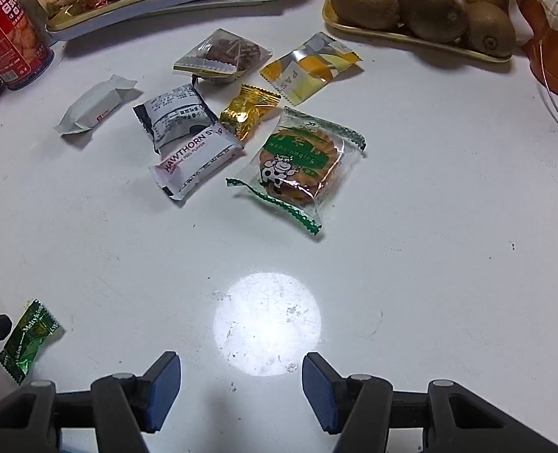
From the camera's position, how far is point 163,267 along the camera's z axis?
9.34 inches

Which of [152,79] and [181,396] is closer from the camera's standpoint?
[181,396]

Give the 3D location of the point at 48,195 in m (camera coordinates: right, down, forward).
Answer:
(-0.196, -0.031, 0.279)

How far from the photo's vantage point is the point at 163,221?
25.2 cm

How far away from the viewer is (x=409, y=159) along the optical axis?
0.839ft

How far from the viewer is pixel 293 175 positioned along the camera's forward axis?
0.758 ft

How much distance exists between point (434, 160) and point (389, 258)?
8.7cm

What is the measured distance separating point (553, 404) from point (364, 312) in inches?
5.74

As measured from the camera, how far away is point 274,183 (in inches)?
9.20

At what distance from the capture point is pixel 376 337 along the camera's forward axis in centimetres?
20.5

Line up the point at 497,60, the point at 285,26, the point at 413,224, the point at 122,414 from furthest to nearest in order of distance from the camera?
the point at 285,26
the point at 497,60
the point at 413,224
the point at 122,414

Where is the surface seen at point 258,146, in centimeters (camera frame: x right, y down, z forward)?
(-1.4, -6.0, 27.3)

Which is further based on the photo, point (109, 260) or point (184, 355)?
point (109, 260)

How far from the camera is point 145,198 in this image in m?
0.263

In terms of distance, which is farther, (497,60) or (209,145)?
(497,60)

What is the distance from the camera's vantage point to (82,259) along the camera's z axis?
0.809ft

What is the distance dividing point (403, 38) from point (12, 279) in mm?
396

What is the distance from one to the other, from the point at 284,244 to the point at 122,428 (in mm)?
180

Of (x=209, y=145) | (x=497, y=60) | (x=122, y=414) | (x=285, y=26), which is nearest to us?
(x=122, y=414)

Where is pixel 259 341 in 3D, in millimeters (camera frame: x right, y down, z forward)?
(-11, 66, 211)

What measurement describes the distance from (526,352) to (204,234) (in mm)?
226

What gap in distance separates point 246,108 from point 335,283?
5.62 inches

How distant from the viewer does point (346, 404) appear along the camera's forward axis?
0.299 feet
